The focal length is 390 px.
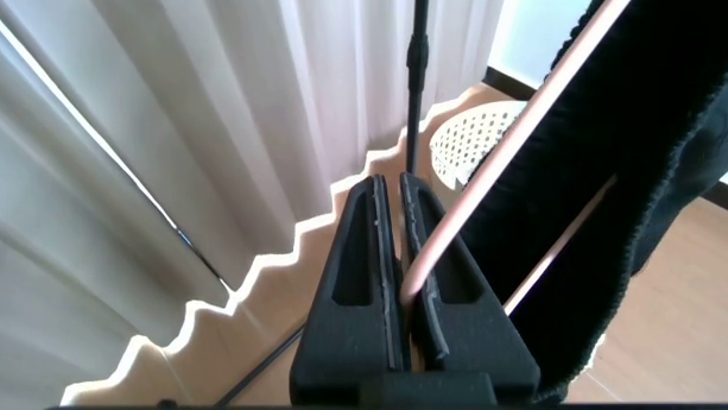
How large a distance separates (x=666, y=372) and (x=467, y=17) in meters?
1.156

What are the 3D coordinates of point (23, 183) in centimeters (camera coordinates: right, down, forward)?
(-59.4, -3.7, 65.6)

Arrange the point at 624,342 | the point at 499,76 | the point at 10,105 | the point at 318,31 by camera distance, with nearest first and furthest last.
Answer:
the point at 10,105, the point at 318,31, the point at 624,342, the point at 499,76

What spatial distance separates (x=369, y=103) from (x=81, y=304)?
2.936 feet

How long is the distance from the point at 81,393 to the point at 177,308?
0.346m

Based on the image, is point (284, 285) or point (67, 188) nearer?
point (67, 188)

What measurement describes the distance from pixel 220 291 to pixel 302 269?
0.279 metres

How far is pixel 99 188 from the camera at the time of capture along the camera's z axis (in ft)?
2.468

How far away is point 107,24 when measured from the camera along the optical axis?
60.4 cm

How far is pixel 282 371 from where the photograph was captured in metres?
1.128

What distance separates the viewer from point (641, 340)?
1.105 meters

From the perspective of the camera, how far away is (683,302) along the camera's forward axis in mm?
1162

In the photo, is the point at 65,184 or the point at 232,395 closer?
the point at 65,184

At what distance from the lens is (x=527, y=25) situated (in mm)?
1370

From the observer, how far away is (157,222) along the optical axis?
2.932 ft

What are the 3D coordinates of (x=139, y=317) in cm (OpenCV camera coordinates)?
(-61.2, 30.8, 103.2)

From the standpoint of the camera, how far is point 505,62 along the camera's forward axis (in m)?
1.489

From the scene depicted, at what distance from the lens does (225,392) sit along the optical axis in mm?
1097

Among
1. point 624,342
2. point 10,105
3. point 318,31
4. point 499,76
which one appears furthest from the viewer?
point 499,76

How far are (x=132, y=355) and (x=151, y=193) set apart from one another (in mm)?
601

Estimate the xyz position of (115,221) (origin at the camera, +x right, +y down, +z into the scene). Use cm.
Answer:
(-53.8, 3.6, 82.1)

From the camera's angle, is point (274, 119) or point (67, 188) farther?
point (274, 119)

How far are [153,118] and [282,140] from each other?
32.1cm
